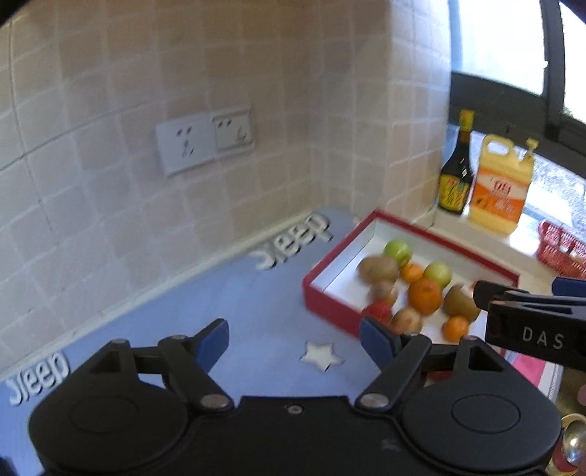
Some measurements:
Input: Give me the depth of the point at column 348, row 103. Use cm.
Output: 43.0 centimeters.
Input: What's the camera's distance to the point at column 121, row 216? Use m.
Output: 0.360 meters.
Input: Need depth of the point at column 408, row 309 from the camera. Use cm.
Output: 34.7 centimeters.
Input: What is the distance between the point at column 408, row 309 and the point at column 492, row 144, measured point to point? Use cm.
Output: 46.5 centimeters.
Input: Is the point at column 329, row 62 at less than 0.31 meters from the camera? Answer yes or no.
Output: No.
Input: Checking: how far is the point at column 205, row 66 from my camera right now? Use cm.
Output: 33.6 centimeters.
